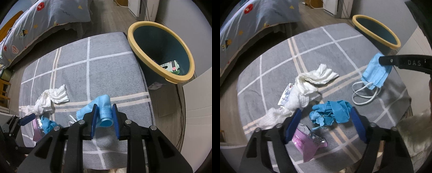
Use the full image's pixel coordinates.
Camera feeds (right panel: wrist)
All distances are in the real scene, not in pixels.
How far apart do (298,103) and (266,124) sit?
0.080 m

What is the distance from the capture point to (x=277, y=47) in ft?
0.712

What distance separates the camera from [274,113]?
11.8cm

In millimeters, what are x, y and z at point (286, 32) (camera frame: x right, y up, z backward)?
(-305, 414, -462)

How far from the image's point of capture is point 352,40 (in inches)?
8.96

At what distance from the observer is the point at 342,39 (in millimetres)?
229

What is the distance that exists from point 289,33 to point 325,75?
1.807 feet

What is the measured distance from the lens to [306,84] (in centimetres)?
16.2

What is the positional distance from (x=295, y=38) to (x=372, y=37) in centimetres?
27.1

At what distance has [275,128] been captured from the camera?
6.4 cm

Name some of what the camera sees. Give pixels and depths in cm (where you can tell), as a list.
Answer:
- pink wrapper (307, 145): 10.6 cm
- small printed sachet (286, 94): 15.8 cm
- crumpled blue glove (331, 114)

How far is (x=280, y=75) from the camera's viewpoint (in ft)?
0.604

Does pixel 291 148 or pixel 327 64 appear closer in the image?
pixel 291 148

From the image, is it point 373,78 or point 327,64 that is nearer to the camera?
point 373,78

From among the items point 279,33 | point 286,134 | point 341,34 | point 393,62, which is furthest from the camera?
point 279,33

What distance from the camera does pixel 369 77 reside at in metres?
0.148

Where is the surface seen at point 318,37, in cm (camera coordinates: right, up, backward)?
(-2.6, 16.6, -23.1)

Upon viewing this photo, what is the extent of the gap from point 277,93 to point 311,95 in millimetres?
89
